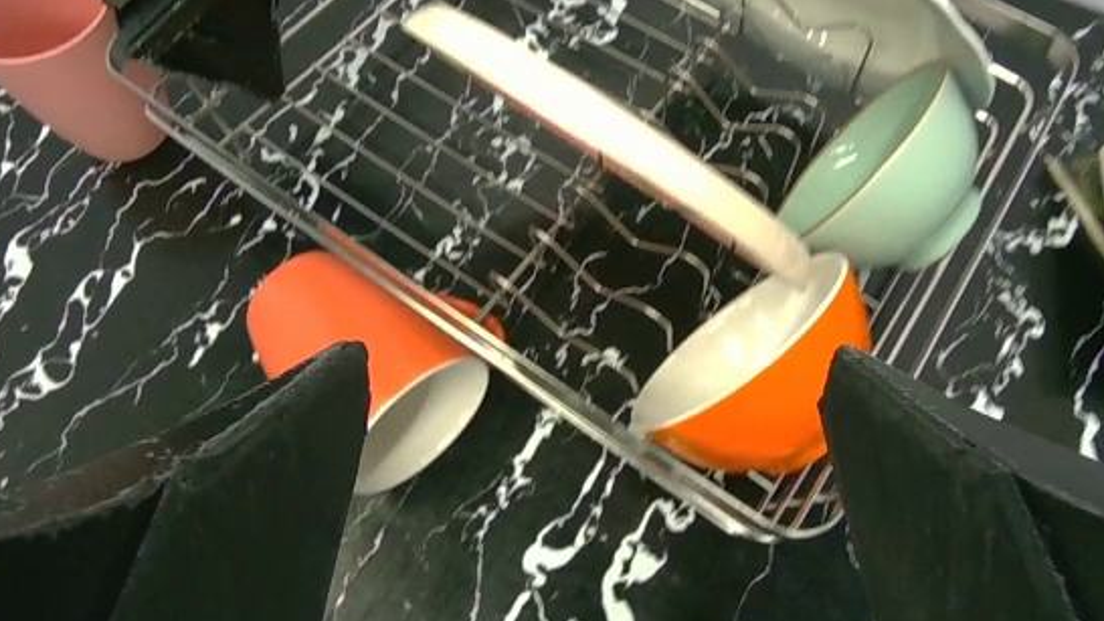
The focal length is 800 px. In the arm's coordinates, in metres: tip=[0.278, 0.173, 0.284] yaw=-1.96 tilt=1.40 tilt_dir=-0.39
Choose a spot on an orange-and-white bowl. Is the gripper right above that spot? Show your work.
Orange-and-white bowl: at (763, 377)
Spot straight below the gripper: (587, 582)
Gap right in the picture ≈ 0.065 m
Gap up in the picture ≈ 0.053 m
Picture right, in the arm's axes = (cos(yaw), sin(yaw)) = (cos(-1.96), sin(-1.96)) = (-0.379, -0.925)
Picture up, in the arm's axes = (-sin(yaw), cos(yaw)) = (0.925, -0.379)
Move = gap right × picture right + gap up × picture up = 0.065 × (-0.379, -0.925) + 0.053 × (0.925, -0.379) = (0.024, -0.080) m
Target = tip + move = (0.278, 0.173) + (0.024, -0.080) = (0.302, 0.093) m
Length of the move = √(0.024² + (-0.080)²) = 0.084 m
Lined up (within 0.02 m)? 0.084 ≥ 0.02, so no
